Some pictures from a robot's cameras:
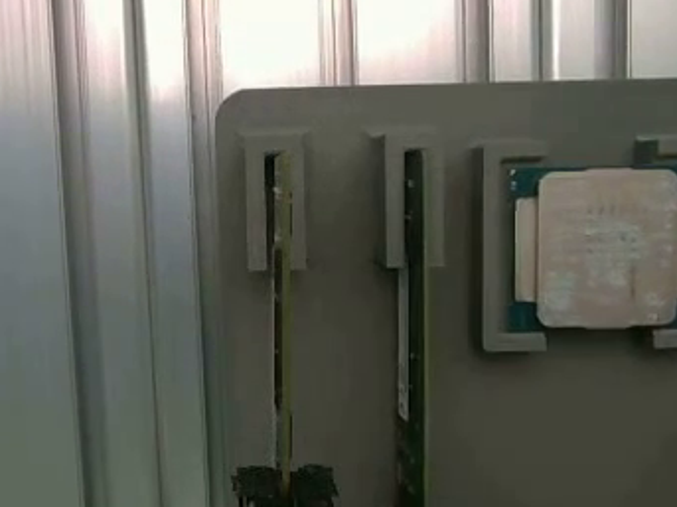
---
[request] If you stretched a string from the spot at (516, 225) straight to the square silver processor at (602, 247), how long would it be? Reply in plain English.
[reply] Roughly 24 mm.
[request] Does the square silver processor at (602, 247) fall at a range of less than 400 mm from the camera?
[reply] yes
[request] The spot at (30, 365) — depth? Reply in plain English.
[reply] 232 mm from the camera.
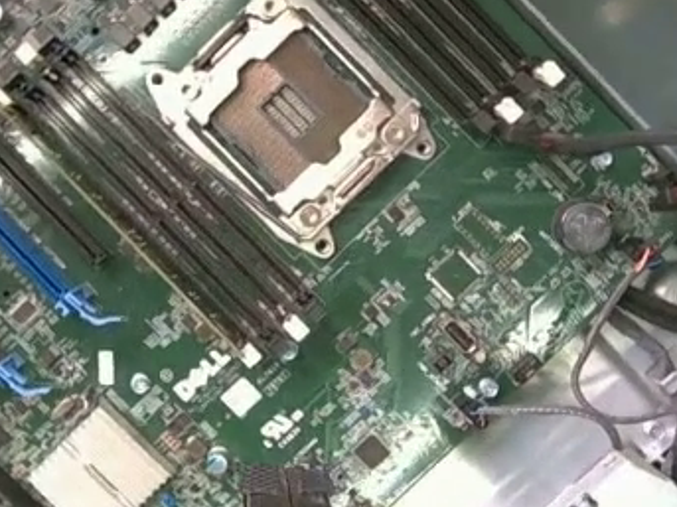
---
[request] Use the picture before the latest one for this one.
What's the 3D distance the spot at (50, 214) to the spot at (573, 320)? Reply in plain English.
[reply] It's about 154 mm.
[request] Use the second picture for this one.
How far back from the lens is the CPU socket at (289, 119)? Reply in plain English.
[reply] The camera is 310 mm from the CPU socket at (289, 119).
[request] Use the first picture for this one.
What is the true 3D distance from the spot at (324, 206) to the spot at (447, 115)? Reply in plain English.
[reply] ~43 mm
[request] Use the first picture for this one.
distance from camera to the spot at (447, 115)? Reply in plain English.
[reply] The spot at (447, 115) sits about 225 mm away.
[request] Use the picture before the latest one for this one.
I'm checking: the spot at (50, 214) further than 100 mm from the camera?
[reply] yes
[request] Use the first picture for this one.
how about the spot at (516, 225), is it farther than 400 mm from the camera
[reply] no
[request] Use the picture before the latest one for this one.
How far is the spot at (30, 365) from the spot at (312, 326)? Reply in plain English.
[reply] Around 89 mm.
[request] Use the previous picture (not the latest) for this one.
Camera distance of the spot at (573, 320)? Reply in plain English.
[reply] Approximately 221 mm.
